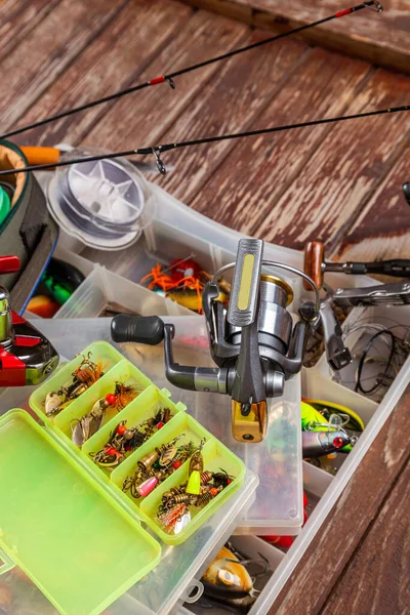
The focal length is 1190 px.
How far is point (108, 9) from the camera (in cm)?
123.0
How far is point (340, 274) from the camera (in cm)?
98.1
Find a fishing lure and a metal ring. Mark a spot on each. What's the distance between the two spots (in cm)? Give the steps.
Fishing lure: pixel (181, 283), depth ≈ 99.5 cm
Metal ring: pixel (280, 267), depth ≈ 87.1 cm
Difference in the image plane ≈ 7.5 cm
Depth difference = 99.5 - 87.1 = 12.4 cm
Distance = √(difference in the image plane² + depth difference²) = √(7.5² + 12.4²) = 14.5 cm
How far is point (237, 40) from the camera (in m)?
1.199
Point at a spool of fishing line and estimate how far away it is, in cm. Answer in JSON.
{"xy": [99, 201], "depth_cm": 101.0}
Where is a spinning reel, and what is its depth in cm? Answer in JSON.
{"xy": [239, 339], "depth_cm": 85.6}
